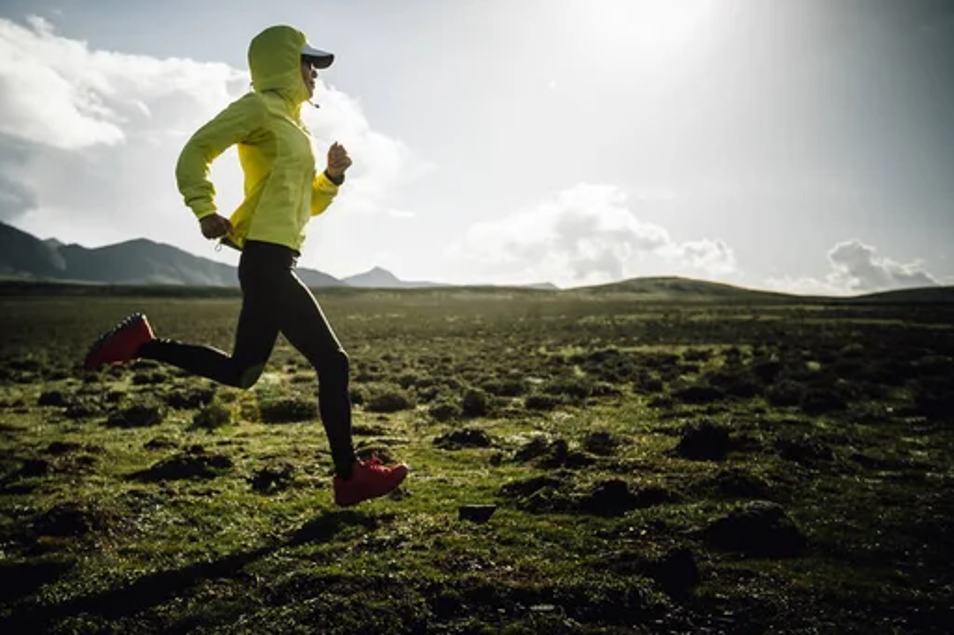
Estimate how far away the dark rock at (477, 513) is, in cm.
460.4
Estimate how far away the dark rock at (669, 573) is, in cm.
348.0
